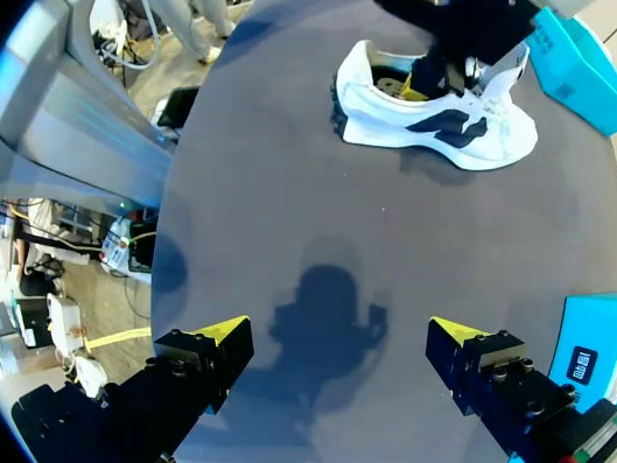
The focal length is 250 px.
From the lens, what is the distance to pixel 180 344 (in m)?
0.073

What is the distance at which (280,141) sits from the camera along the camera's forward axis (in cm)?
30.2

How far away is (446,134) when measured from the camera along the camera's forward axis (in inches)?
9.03

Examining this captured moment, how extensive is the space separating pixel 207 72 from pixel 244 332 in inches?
67.95

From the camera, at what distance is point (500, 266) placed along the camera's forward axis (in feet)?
0.808

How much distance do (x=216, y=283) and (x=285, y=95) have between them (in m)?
0.271

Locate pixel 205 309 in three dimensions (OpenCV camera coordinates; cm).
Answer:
(-13.5, 9.9, 28.7)

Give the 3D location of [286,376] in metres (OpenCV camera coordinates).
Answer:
(-0.032, 0.177, 0.265)

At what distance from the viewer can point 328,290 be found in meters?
0.272

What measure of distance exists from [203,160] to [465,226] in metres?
0.359

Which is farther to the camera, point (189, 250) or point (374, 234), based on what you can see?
point (189, 250)

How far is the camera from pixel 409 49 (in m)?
0.301

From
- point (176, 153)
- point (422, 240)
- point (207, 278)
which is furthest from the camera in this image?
point (176, 153)

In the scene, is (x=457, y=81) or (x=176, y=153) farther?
(x=176, y=153)

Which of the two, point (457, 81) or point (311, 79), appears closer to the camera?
point (457, 81)

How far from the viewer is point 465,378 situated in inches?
2.42

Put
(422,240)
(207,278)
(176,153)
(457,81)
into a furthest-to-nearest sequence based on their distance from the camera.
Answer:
(176,153) → (207,278) → (422,240) → (457,81)

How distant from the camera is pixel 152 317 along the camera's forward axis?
296 mm

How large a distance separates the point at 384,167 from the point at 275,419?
14.19 inches

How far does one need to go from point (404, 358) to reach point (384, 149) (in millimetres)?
259

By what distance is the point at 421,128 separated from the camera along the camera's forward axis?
229 millimetres

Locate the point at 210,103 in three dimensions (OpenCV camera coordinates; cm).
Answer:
(-16.0, -19.8, 32.7)

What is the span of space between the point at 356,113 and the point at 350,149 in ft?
0.185
